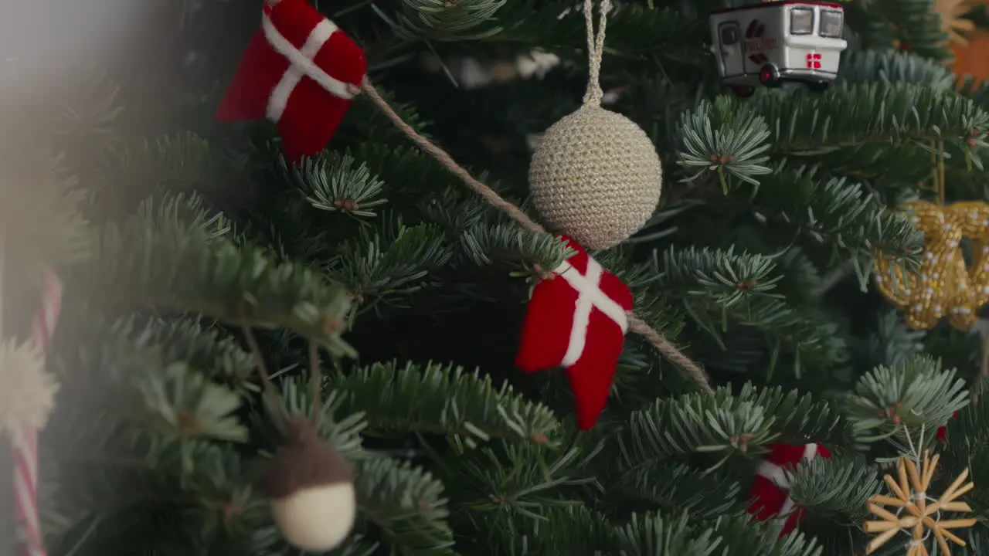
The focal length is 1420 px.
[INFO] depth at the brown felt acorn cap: 0.525 meters
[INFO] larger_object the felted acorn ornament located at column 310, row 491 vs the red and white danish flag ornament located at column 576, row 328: The red and white danish flag ornament
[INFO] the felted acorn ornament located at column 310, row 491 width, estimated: 0.031 meters
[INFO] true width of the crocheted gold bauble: 0.065 meters
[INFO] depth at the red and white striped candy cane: 0.504 meters
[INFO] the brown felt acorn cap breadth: 0.030 meters
